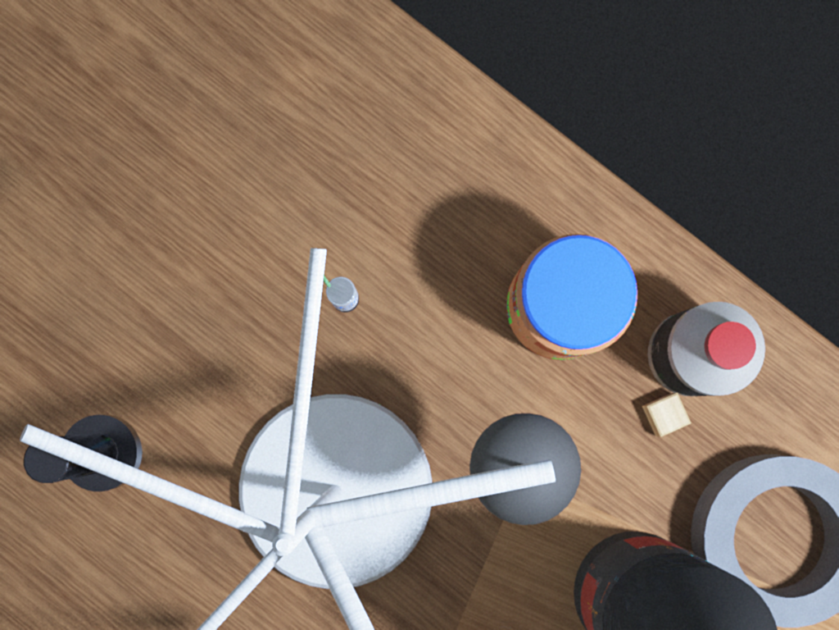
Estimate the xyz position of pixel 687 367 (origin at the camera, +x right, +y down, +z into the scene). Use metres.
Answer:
(0.174, 0.034, 0.918)

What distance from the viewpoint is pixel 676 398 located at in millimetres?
996

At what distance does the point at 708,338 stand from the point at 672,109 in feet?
2.872

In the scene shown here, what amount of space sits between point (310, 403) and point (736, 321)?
0.994ft

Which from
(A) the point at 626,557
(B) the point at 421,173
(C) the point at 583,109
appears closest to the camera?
(A) the point at 626,557

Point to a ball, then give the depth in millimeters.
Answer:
(523,448), 816 millimeters

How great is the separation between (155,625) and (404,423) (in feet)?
0.750

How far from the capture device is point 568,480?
2.698 ft

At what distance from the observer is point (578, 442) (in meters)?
1.017

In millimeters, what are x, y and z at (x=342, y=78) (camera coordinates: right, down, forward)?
(-56, -173, 1034)

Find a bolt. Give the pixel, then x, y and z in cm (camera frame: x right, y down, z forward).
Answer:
(100, 440), at (-15.2, 6.0, 67.5)

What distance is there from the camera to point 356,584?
998 mm

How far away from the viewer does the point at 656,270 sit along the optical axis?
40.37 inches

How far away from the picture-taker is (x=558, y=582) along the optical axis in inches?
39.76

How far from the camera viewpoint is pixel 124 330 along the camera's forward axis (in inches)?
40.21

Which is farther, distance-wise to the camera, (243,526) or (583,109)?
(583,109)

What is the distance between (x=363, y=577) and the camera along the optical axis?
0.996 metres

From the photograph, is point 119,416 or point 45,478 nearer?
point 45,478

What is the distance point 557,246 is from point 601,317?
2.08 inches
